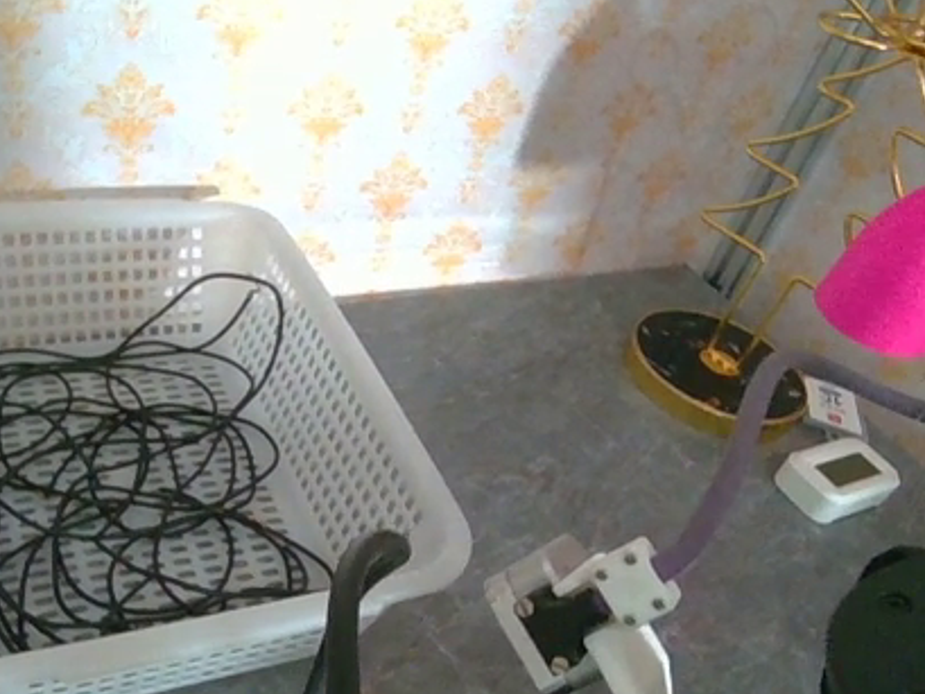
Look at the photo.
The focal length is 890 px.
Must the white basket at (62,272) go left or right to be in the horizontal centre of the picture?
[A] left
[B] right
=> B
Is the white digital clock under 3 inches across?
[A] No
[B] Yes
=> B
To reach the white basket at (62,272), does the white digital clock need to go left or right, judging by the image?
[A] left
[B] right
=> A
